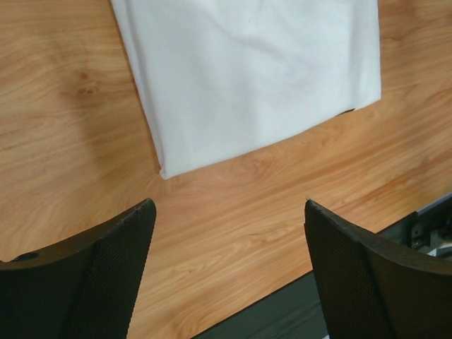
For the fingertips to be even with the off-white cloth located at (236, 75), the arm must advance 13 cm.
